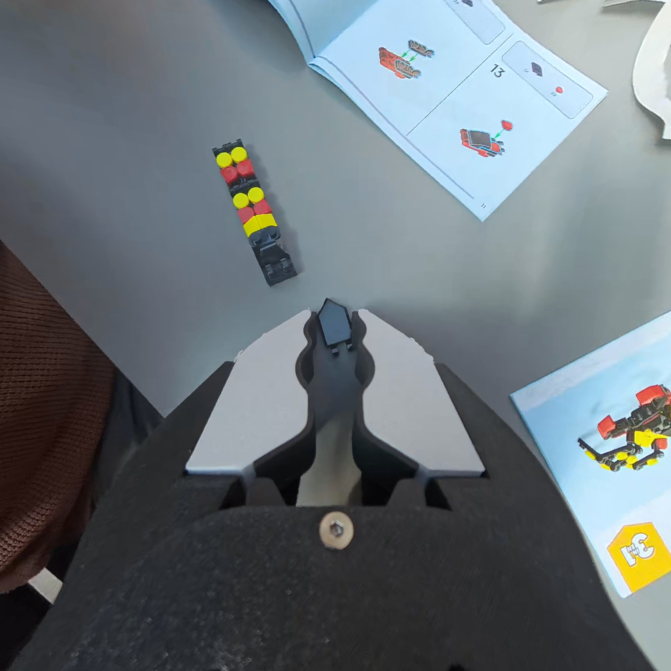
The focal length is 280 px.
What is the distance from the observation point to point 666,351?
0.144 meters

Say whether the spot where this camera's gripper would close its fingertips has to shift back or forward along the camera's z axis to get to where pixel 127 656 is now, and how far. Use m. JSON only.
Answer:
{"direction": "back", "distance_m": 0.107}

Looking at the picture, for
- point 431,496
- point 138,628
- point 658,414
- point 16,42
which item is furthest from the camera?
point 16,42

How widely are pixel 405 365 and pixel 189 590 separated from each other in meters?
0.074

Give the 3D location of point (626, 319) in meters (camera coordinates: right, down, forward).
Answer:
(0.152, -0.008, 0.147)

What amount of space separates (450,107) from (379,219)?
7.8 centimetres

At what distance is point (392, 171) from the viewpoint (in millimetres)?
155

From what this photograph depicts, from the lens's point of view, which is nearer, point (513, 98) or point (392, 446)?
point (392, 446)

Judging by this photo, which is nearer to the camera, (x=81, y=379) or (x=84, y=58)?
(x=84, y=58)

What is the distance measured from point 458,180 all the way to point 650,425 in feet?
0.520

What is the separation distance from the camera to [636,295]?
0.148 meters

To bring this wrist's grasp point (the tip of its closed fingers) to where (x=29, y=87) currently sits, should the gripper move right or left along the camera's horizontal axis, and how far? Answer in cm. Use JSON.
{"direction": "left", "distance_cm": 17.1}

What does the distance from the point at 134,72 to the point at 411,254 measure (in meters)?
0.188

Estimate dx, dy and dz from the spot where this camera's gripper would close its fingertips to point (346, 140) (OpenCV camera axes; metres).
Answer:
(0.007, -0.099, 0.014)

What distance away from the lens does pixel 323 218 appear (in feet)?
0.500

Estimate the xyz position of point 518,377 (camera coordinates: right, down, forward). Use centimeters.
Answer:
(9.3, 2.2, 14.4)

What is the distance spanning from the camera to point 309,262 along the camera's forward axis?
0.150 m

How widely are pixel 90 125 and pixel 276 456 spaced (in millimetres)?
211

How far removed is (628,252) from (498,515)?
0.578ft

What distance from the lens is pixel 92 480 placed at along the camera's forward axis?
0.231 meters

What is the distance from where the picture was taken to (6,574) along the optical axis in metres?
0.213

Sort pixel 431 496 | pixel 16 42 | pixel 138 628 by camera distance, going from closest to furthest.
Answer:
1. pixel 138 628
2. pixel 431 496
3. pixel 16 42

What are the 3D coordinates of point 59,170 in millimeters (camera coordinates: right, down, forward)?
(-151, -90, 154)

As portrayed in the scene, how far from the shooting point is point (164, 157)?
155mm

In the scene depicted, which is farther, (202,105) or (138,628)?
(202,105)

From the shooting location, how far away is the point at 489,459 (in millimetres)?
65

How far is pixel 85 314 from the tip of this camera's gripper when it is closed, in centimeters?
12.8
